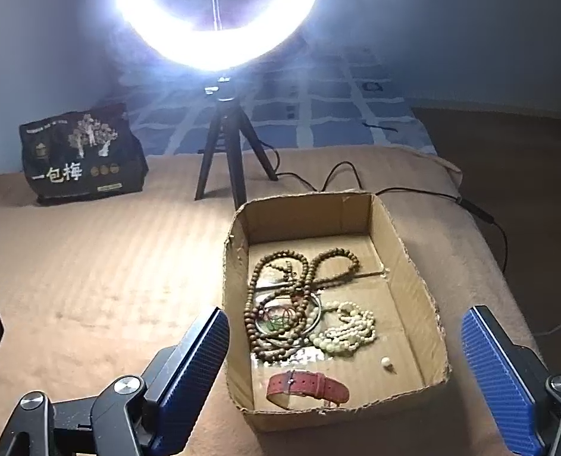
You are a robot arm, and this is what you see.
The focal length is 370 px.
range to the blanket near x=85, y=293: 0.42 m
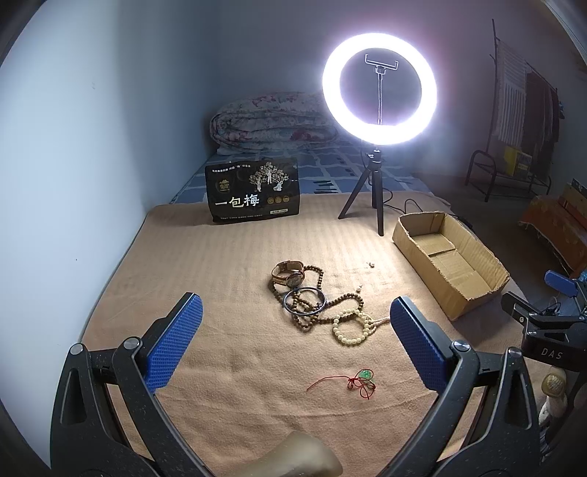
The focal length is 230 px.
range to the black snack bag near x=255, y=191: 0.56 m
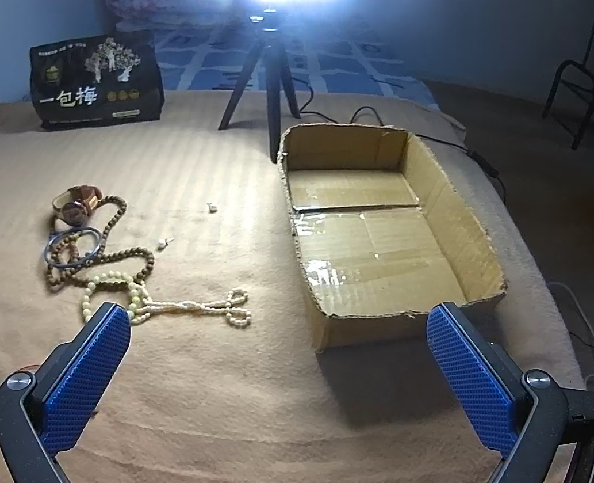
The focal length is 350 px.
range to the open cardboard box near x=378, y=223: 0.38 m
